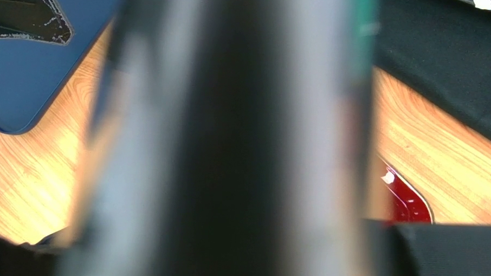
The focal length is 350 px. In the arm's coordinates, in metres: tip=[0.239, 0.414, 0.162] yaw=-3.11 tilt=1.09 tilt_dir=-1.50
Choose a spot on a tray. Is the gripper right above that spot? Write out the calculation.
Tray: pixel (2, 76)
Where the gripper would land: (224, 189)
Error right in the picture ≈ -0.204 m
Error up in the picture ≈ 0.105 m
Picture right, in the arm's axes = (cos(yaw), sin(yaw)) = (cos(-3.11), sin(-3.11)) = (-1.000, -0.032)
Picture up, in the arm's axes = (-sin(yaw), cos(yaw)) = (0.032, -1.000)
Move = error right × picture right + error up × picture up = -0.204 × (-1.000, -0.032) + 0.105 × (0.032, -1.000) = (0.207, -0.098) m
Target = tip + move = (0.239, 0.414) + (0.207, -0.098) = (0.446, 0.316) m
Distance to move = √(0.207² + (-0.098)²) = 0.229 m
Lined up (within 0.02 m)? 0.229 ≥ 0.02, so no
